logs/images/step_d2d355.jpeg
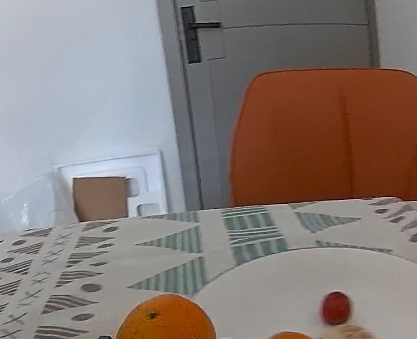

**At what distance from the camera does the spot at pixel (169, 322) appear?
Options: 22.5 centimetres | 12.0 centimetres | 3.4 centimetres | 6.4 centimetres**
12.0 centimetres

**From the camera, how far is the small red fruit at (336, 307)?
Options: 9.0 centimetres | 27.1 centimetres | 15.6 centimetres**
27.1 centimetres

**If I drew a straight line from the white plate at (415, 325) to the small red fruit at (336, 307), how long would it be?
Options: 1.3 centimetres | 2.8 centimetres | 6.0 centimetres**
6.0 centimetres

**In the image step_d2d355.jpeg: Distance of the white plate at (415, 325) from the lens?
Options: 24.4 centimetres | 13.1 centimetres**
24.4 centimetres

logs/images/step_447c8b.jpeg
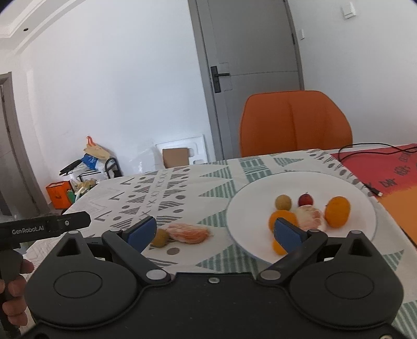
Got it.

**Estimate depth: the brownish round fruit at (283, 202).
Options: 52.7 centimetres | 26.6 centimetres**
26.6 centimetres

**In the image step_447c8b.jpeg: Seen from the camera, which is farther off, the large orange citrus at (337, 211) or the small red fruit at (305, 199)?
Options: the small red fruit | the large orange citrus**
the small red fruit

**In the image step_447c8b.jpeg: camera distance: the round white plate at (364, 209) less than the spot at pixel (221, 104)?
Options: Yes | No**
Yes

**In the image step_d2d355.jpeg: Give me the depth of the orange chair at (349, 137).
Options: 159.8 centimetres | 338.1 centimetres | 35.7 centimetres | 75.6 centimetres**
75.6 centimetres

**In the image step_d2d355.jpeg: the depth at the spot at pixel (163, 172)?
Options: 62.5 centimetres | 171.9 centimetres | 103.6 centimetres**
171.9 centimetres

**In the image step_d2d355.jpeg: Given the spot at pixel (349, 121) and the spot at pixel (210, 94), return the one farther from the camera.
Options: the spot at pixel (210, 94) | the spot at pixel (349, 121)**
the spot at pixel (210, 94)

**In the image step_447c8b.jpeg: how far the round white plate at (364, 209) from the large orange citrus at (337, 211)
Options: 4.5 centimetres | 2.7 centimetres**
4.5 centimetres

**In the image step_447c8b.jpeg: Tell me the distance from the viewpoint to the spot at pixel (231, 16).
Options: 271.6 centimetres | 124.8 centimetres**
124.8 centimetres

